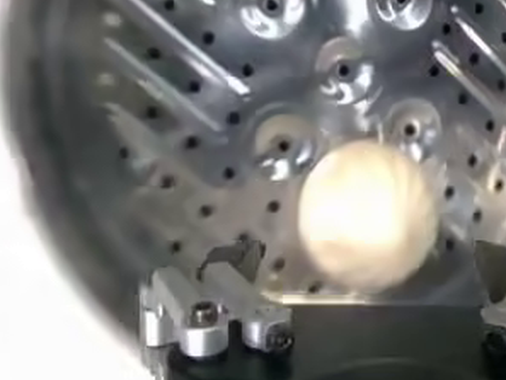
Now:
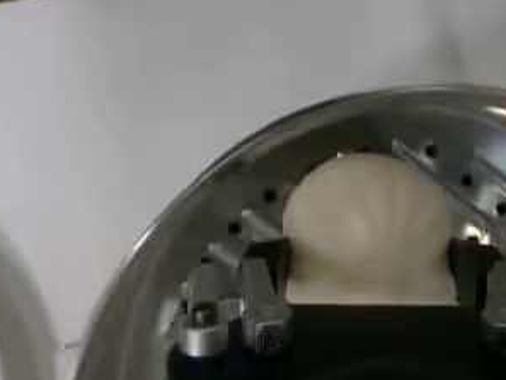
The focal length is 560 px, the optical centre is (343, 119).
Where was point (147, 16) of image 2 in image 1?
out of view
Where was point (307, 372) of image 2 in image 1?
on the gripper
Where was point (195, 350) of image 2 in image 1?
on the gripper
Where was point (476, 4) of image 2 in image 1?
out of view
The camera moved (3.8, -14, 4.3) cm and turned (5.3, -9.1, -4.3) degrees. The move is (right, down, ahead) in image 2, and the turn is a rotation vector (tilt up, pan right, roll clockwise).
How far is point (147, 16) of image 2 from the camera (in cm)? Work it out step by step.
In image 1: out of view, so can't triangulate
Depth: about 41.2 cm
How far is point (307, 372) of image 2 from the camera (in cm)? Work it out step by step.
In image 1: it moves with the camera, so can't triangulate
Depth: about 13.5 cm
